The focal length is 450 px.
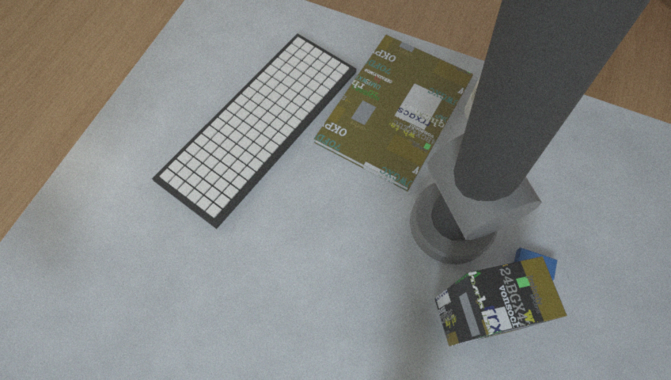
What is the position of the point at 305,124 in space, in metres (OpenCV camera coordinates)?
(-0.048, -0.106, 0.722)

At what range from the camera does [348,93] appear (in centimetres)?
74.6

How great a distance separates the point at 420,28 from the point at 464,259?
1291mm

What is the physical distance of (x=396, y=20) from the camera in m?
1.704

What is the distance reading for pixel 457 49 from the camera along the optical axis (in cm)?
165.3

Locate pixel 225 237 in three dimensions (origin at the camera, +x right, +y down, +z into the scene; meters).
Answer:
(-0.162, 0.069, 0.658)

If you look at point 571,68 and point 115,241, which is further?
point 115,241

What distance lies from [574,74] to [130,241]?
607 millimetres

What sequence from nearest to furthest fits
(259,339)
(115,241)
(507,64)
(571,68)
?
(571,68) → (507,64) → (259,339) → (115,241)

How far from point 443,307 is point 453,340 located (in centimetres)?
4.2

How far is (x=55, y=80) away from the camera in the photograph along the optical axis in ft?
5.157

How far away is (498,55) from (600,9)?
2.93 inches

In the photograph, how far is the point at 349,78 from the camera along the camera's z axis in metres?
0.767

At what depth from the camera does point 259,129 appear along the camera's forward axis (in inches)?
28.03

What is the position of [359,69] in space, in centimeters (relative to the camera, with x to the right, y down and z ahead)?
(4.2, -21.2, 78.3)

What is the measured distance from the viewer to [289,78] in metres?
0.752

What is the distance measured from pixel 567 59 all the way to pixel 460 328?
1.230 feet

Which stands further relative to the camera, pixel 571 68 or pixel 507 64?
pixel 507 64

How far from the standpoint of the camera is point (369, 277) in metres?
0.637

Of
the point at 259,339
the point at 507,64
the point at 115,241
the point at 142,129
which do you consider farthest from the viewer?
the point at 142,129

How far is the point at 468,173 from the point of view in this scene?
446 millimetres

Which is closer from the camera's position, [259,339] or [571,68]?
[571,68]
